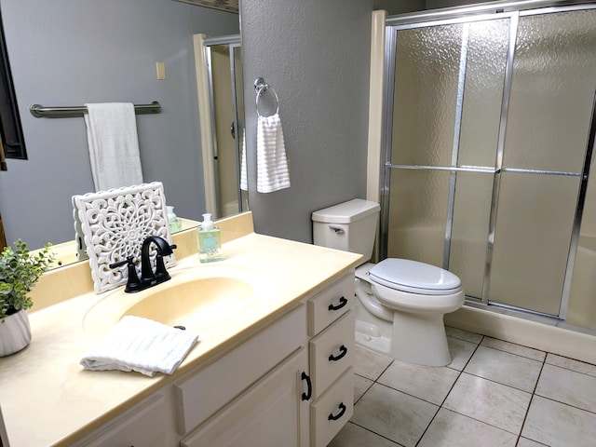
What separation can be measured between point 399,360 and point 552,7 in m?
1.98

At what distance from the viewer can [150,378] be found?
84cm

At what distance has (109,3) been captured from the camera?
1.20m

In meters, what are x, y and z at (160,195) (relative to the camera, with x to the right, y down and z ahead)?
(-0.44, -0.09, 1.38)

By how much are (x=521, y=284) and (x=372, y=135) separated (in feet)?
4.18

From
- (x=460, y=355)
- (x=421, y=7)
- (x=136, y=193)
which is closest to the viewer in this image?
(x=136, y=193)

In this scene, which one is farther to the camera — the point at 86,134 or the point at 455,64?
the point at 455,64

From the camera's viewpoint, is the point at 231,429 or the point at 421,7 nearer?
the point at 231,429

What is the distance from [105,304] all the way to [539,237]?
2.33 m

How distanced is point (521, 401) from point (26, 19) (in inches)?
92.3

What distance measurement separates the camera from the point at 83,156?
1200mm

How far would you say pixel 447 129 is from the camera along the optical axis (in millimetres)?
2590

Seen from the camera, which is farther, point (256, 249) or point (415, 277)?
point (415, 277)

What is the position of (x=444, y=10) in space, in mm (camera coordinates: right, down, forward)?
(818, -1187, 2369)

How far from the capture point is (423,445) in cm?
173

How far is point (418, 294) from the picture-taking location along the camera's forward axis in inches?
83.2

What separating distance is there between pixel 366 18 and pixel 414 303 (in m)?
1.63

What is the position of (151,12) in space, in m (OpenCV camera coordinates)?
(-0.45, -0.65, 1.31)

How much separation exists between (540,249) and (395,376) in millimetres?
1154

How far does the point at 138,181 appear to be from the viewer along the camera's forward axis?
1346 millimetres

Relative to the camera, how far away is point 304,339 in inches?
51.5

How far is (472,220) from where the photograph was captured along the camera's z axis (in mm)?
2609

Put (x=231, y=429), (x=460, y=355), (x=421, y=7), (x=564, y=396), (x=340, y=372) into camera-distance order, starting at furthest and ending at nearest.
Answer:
(x=421, y=7)
(x=460, y=355)
(x=564, y=396)
(x=340, y=372)
(x=231, y=429)
